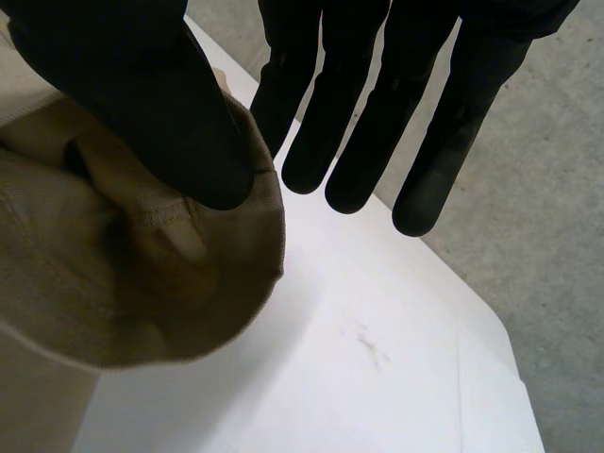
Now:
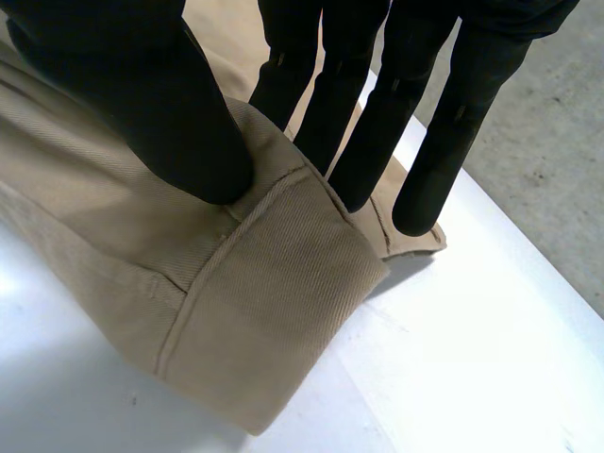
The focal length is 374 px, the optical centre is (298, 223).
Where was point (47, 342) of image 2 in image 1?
out of view
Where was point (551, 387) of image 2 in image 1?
[355, 292]
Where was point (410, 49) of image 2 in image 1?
on the gripper
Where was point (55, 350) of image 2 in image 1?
out of view
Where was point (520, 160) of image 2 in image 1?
hidden
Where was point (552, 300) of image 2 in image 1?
[369, 221]
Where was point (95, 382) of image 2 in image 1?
out of view
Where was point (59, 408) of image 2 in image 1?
out of view
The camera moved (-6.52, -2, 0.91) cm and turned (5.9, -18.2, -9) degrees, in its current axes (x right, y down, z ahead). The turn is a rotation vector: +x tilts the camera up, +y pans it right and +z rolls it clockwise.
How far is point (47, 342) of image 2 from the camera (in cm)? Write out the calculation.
In image 1: out of view, so can't triangulate
Depth ≈ 12.6 cm
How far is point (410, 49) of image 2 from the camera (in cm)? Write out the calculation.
In image 1: it moves with the camera, so can't triangulate
Depth ≈ 11.8 cm
